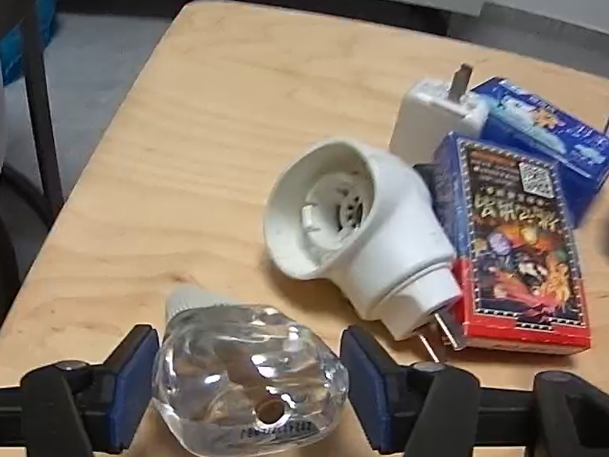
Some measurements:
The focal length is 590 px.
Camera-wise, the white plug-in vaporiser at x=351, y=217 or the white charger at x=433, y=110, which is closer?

The white plug-in vaporiser

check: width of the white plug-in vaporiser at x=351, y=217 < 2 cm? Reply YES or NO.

NO

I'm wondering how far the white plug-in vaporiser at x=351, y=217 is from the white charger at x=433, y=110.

About 9.7 cm

